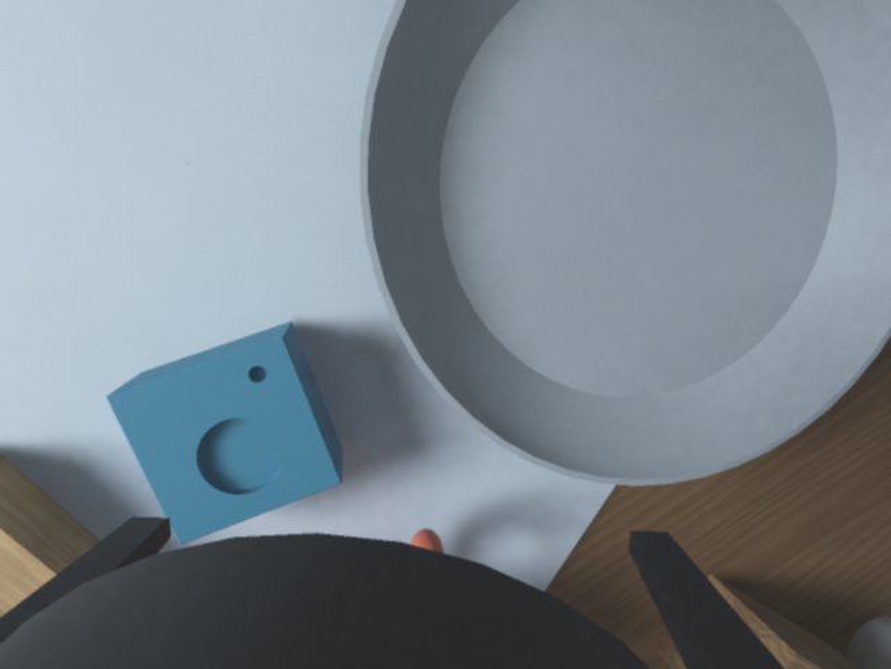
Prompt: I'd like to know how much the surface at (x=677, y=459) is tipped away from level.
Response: roughly 43 deg

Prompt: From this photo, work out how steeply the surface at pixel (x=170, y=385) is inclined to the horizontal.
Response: roughly 1 deg

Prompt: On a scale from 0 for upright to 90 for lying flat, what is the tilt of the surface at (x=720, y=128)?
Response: roughly 90 deg

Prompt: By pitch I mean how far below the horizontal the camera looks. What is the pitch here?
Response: roughly 75 deg

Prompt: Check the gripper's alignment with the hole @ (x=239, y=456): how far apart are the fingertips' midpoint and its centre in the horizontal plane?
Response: roughly 0.05 m

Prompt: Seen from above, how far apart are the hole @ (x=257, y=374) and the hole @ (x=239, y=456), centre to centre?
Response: roughly 0.03 m

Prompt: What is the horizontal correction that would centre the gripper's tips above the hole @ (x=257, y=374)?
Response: roughly 0.04 m

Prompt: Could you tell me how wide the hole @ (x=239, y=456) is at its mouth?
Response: roughly 0.03 m

